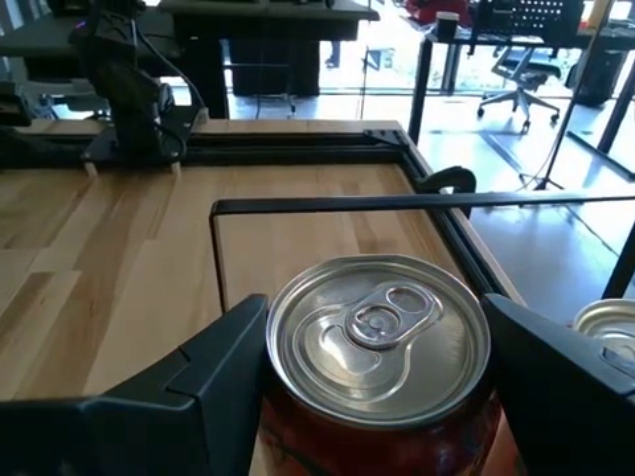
**Now find how far the surface at 230,439 is from the surface at 496,72. Report lengths in millimetres. Roughly is fine. Answer in JSON.**
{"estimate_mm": 3851}

**How far is the surface at 303,332 from me, looking through this camera? Report lengths in millimetres. Roughly is fine. Answer in JSON.**
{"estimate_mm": 97}

**Not the pixel distance, the real one: how far is the surface at 507,94 from the surface at 303,332? Report lengths in millimetres. Roughly is fine. Answer in JSON.**
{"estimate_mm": 3671}

**How far is the surface at 409,384 located from the surface at 160,197? Report lengths in millimetres. Roughly is fine. Answer in JSON.**
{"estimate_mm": 480}

**I want to know how far the surface at 496,72 is from the camera. Report lengths in millimetres. Roughly is fine. Answer in JSON.**
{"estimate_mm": 3361}

**Depth to the surface at 409,160, please. Report lengths in millimetres. Roughly is fine. Answer in JSON.**
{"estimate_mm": 584}

